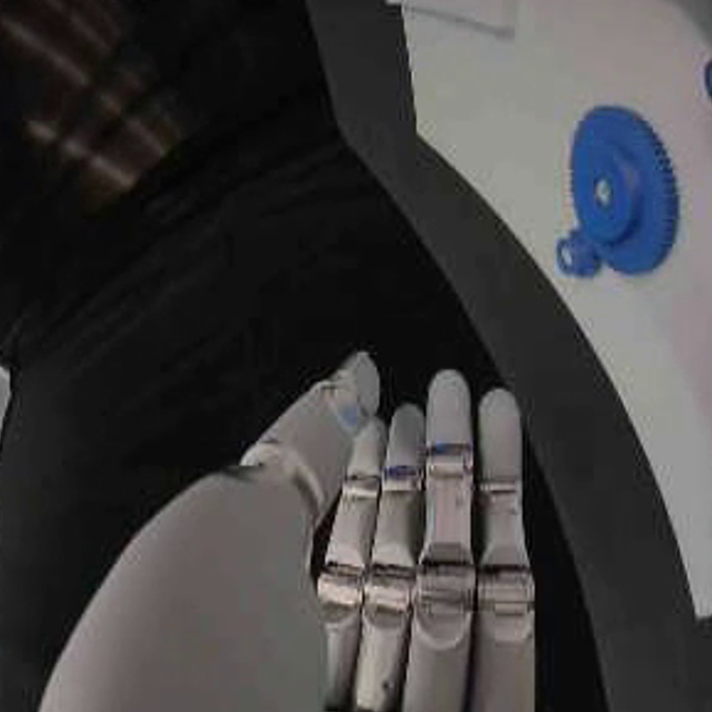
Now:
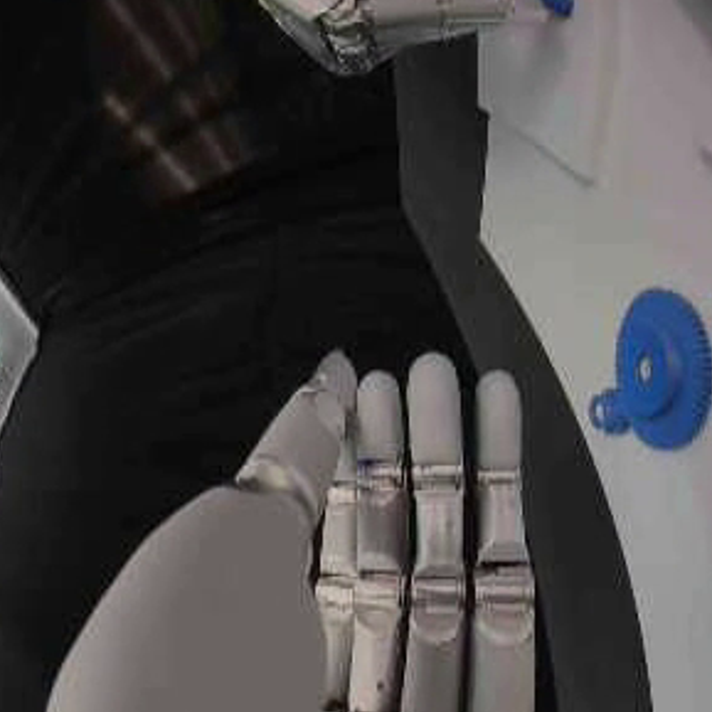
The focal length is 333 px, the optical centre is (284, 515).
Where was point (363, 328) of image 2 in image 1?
[329, 270]
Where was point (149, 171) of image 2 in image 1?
[84, 181]
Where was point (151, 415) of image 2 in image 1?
[133, 416]
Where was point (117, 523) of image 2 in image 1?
[119, 531]
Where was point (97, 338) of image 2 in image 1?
[67, 360]
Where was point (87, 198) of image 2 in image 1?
[30, 227]
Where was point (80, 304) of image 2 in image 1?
[44, 333]
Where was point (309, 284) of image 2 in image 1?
[264, 241]
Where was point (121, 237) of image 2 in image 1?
[72, 254]
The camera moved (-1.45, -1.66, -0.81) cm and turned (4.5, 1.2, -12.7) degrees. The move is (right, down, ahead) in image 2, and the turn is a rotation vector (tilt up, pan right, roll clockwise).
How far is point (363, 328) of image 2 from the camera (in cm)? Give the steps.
Match in image 1: (329, 270)
Lens distortion: too large to triangulate
Depth ≈ 78.9 cm
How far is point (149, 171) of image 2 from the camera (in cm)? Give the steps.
Match in image 1: (84, 181)
Lens distortion: too large to triangulate
Depth ≈ 84.2 cm
